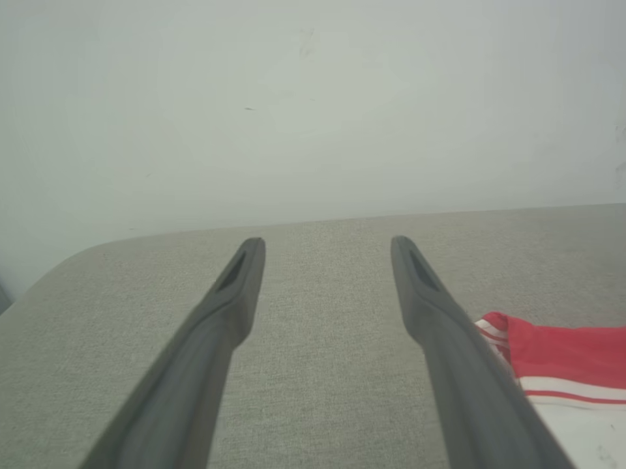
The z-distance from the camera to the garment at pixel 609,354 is 24.5 cm.
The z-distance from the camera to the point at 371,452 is 21.6 cm.
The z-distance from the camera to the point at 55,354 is 31.5 cm.
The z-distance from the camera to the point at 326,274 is 38.2 cm.
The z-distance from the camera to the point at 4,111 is 57.5 cm.
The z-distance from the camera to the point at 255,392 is 25.9 cm.
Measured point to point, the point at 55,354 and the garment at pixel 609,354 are 49.4 cm apart.
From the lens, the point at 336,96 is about 58.3 cm away.
